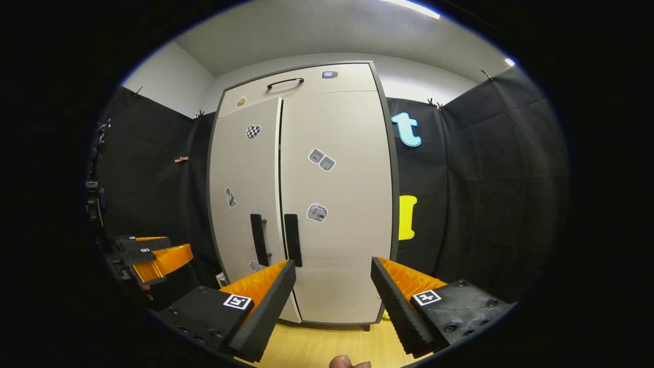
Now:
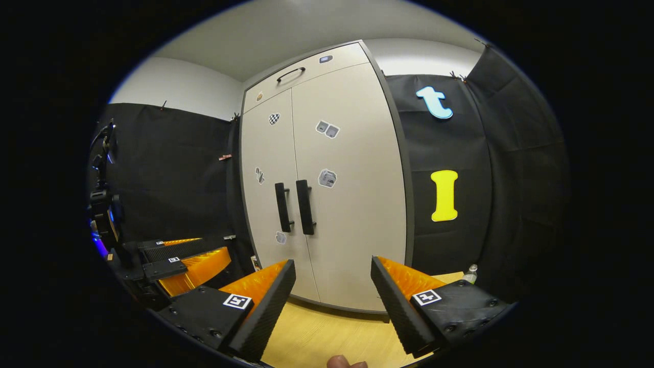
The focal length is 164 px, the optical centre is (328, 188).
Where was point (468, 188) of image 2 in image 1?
[425, 211]
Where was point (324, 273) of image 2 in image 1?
[305, 300]
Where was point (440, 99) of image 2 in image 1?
[413, 126]
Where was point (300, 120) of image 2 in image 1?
[289, 141]
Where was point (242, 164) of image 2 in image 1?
[210, 178]
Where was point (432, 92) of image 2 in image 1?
[406, 119]
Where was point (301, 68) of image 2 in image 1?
[300, 79]
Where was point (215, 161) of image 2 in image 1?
[171, 162]
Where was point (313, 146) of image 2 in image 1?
[302, 175]
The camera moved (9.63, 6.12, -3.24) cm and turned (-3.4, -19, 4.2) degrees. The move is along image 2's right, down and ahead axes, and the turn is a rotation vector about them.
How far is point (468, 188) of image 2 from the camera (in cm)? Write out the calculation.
Same point in image 1: (425, 211)
Lens distortion: too large to triangulate
Estimated depth ≈ 69.3 cm
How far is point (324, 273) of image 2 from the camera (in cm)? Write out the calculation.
Same point in image 1: (305, 300)
Lens distortion: too large to triangulate
Estimated depth ≈ 40.6 cm
